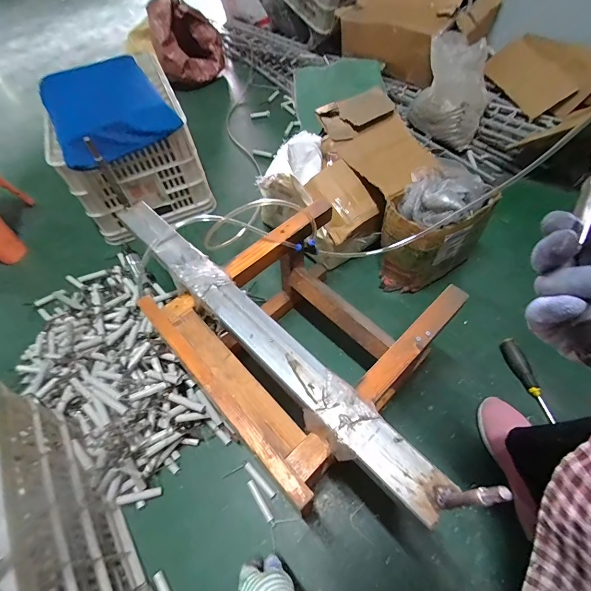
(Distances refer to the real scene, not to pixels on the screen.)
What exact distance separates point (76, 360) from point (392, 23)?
147.3 centimetres

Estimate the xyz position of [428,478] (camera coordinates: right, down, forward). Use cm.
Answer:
(14.9, 20.6, 39.0)

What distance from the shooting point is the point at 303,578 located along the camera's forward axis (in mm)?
585

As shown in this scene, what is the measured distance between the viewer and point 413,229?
2.400 ft

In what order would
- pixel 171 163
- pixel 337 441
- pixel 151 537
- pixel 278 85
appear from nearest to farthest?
pixel 337 441, pixel 151 537, pixel 171 163, pixel 278 85

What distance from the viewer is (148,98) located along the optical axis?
2.925ft

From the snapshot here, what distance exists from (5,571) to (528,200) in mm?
1202

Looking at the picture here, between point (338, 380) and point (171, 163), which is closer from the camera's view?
point (338, 380)

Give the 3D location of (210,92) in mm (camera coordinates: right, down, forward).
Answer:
(-383, -916, 1566)

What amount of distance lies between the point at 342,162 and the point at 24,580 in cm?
90.0

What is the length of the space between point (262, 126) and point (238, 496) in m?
1.23

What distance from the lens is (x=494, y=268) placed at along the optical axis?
0.92m

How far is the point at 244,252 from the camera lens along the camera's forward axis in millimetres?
644

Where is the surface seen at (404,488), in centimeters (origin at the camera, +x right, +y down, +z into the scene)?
(12.1, 21.6, 38.7)

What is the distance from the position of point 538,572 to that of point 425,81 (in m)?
1.34

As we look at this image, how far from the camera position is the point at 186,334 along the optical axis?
1.823 feet

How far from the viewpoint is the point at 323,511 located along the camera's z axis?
635mm

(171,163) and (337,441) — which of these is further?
(171,163)

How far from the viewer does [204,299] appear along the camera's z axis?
54.5 centimetres

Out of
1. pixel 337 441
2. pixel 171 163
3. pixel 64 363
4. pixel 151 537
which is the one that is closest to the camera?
pixel 337 441

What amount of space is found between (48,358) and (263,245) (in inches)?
22.97

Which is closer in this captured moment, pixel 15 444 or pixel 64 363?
pixel 15 444

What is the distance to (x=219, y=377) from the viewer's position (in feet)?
1.68
